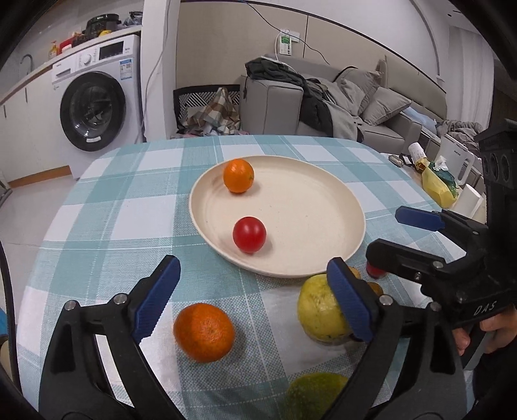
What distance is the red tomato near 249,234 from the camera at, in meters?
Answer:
~0.167 meters
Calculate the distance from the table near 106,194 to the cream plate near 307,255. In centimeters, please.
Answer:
~27.9 centimeters
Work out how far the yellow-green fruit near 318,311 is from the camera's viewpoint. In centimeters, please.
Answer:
~10.6 centimeters
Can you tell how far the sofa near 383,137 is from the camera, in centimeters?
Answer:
~108.7 centimeters
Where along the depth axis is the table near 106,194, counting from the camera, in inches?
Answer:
~9.2 inches
